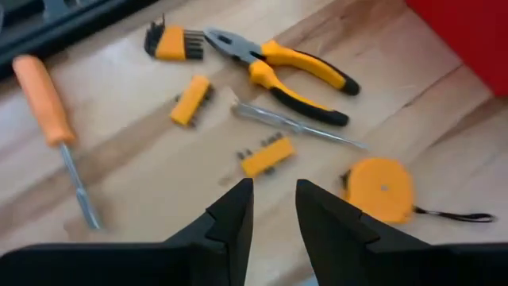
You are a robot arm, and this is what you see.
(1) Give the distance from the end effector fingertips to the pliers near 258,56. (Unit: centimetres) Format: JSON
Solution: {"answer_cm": 17.7}
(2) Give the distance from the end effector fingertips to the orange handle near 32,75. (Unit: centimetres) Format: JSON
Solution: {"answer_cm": 25.4}
